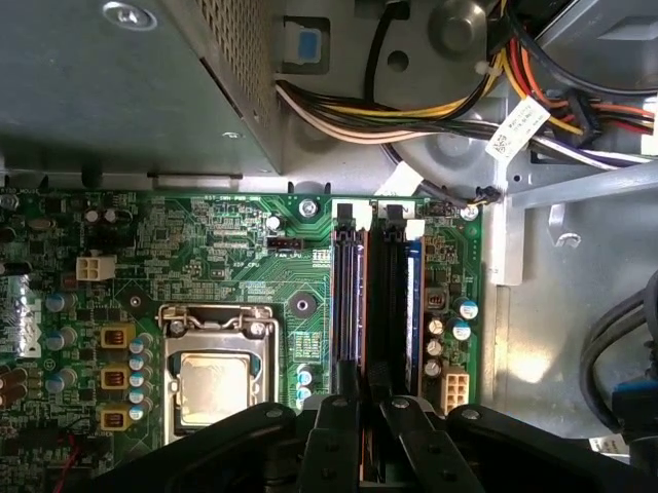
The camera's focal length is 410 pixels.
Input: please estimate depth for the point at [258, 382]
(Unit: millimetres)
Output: ~179 millimetres
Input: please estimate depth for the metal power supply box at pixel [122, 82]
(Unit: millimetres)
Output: ~76 millimetres
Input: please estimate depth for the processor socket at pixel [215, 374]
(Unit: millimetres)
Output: ~178 millimetres
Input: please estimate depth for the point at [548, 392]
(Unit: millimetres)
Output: ~204 millimetres
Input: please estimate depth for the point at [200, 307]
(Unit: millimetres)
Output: ~180 millimetres
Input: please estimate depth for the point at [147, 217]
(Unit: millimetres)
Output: ~180 millimetres
